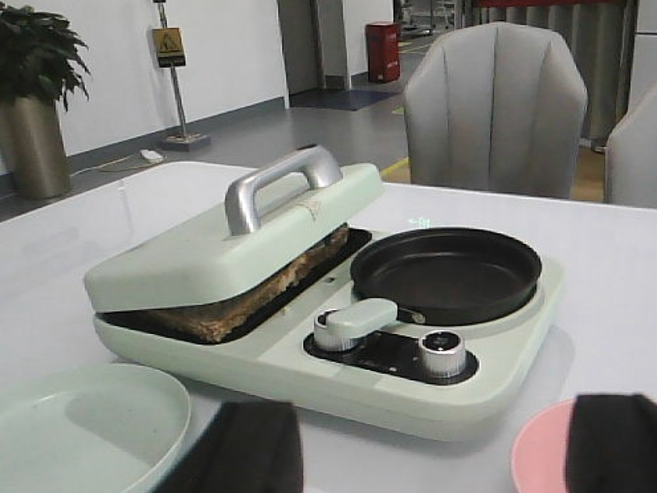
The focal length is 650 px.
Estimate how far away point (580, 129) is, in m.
1.689
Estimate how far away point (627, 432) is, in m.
0.093
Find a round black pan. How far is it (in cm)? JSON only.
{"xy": [456, 276], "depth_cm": 58.5}
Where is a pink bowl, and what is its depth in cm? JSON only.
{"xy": [538, 451], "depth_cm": 38.6}
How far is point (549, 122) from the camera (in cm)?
173.7
